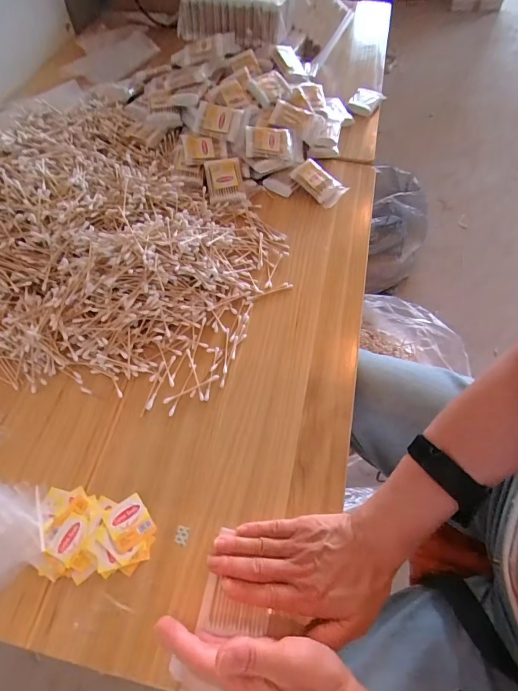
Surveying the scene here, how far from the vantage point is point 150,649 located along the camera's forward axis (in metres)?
0.340

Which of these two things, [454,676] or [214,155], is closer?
[454,676]

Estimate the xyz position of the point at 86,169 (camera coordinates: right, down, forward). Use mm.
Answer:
(-263, -269, 567)

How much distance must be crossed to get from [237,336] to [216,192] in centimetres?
28.7

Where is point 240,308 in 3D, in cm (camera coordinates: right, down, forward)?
(-2.6, -5.4, 54.0)

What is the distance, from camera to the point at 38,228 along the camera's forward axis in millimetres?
521

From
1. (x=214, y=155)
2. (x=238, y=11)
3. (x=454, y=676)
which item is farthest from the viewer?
(x=238, y=11)

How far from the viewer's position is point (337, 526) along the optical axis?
36.4 centimetres

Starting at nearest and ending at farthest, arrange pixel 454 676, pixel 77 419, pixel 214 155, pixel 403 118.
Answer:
pixel 454 676 < pixel 77 419 < pixel 214 155 < pixel 403 118

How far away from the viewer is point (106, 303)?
482 mm

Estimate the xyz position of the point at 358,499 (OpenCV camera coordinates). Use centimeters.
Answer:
(20.3, 31.4, 76.5)

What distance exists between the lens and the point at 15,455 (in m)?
0.426

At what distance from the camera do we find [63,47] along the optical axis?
100.8cm

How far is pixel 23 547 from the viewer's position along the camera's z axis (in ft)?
1.208

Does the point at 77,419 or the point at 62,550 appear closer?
the point at 62,550

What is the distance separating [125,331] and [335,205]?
415mm

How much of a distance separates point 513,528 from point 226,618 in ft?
0.917

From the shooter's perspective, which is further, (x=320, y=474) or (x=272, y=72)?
(x=272, y=72)

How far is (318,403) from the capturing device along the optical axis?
18.32 inches

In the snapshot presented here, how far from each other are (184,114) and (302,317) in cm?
45.9

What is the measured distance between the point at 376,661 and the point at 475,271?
1.215m

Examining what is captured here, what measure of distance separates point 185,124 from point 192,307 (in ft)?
1.323

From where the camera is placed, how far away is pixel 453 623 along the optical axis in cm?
35.6
